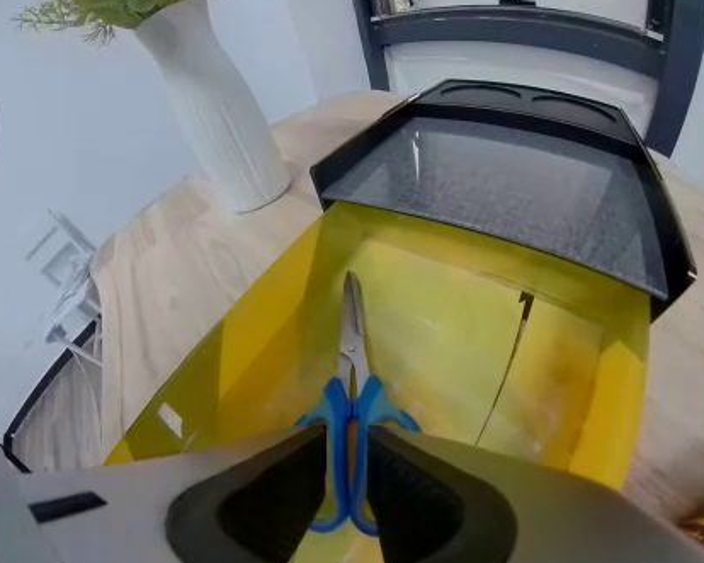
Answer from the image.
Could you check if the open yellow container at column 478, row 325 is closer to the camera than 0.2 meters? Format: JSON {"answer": true}
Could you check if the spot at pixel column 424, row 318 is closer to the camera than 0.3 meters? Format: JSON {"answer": true}
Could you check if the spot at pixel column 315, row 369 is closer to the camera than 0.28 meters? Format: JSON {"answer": true}
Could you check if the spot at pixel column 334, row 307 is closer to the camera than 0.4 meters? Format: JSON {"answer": true}
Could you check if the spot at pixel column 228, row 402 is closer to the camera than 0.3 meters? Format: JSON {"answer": true}
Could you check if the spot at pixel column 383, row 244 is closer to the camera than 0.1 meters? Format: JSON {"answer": false}
